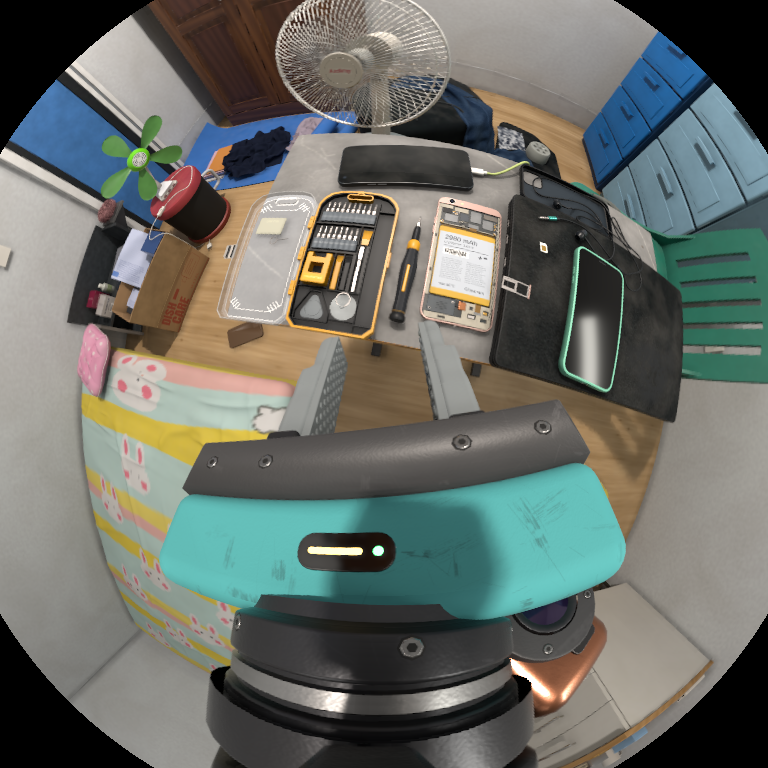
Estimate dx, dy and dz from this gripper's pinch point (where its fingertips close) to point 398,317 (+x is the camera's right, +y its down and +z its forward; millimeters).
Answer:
(15, -40, 97)

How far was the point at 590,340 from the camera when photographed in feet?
0.735

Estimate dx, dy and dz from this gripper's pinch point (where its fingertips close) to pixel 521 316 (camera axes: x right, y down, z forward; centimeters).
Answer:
(13.7, -4.4, 8.6)

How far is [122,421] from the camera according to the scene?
65.0 cm

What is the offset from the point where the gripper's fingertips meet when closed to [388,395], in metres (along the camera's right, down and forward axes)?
(0.016, 0.060, 0.735)

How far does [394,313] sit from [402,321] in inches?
0.44

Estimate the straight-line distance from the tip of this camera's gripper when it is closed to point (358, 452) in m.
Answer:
0.096

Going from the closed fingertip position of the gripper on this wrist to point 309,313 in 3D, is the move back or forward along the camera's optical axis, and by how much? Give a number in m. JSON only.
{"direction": "forward", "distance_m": 0.109}

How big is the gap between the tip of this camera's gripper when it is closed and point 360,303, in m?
0.124

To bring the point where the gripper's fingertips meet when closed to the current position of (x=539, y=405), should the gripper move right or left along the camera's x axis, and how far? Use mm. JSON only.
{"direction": "right", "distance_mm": 42}

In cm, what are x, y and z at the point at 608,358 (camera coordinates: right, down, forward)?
(24.6, -2.8, 22.3)

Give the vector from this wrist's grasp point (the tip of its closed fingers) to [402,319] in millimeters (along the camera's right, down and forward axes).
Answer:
(19, -39, 99)

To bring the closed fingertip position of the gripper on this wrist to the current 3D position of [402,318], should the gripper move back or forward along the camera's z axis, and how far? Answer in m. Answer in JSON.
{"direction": "forward", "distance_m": 0.098}

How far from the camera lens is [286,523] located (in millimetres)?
49

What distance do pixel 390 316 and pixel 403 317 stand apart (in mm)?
12

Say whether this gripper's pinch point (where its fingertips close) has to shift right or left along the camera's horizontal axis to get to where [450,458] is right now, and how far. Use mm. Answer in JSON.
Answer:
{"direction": "right", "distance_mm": 16}

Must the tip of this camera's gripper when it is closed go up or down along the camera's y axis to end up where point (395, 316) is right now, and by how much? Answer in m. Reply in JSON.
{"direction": "up", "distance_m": 0.041}

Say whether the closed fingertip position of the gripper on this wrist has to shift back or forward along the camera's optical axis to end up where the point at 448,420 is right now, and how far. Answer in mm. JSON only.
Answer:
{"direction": "back", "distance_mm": 86}

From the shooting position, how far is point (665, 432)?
0.800 metres
